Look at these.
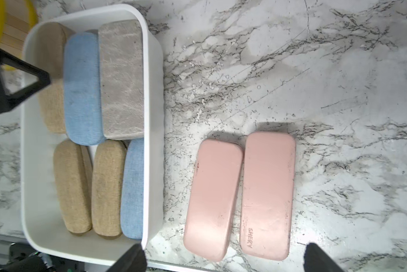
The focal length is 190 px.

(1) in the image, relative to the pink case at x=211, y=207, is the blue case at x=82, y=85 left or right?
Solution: left
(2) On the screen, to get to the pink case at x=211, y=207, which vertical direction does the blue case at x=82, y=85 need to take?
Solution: down
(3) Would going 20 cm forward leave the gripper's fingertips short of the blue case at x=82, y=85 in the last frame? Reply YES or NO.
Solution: YES
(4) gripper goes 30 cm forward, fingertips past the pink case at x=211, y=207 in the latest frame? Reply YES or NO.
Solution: YES
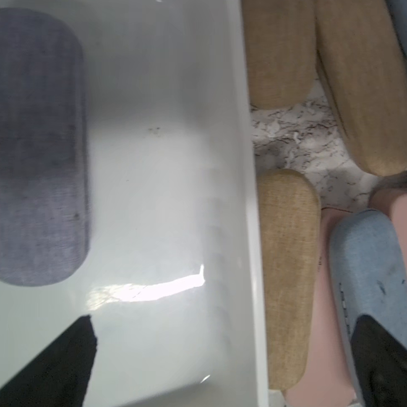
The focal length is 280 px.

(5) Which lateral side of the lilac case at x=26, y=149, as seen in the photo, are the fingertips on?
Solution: right
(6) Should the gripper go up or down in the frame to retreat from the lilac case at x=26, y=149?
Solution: down
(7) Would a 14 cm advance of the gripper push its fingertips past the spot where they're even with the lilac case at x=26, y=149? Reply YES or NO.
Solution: YES
